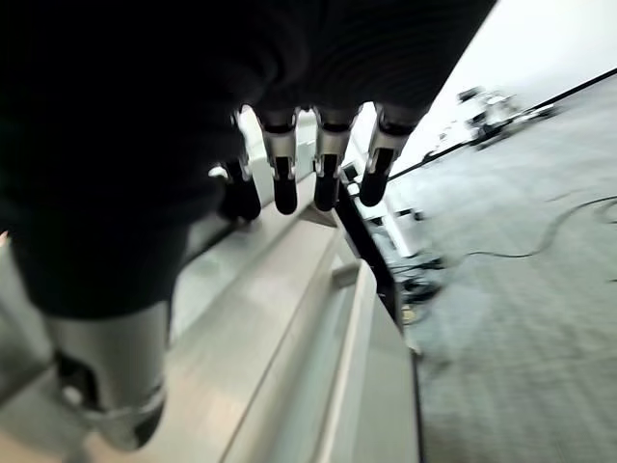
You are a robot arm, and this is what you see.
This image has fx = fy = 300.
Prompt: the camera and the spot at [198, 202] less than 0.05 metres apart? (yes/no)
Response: No.

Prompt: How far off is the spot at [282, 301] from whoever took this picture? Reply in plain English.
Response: 0.249 metres, roughly.

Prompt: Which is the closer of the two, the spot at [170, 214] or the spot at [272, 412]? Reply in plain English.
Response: The spot at [170, 214] sits closer.

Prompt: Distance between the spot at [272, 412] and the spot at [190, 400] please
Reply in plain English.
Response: That's roughly 0.056 metres.

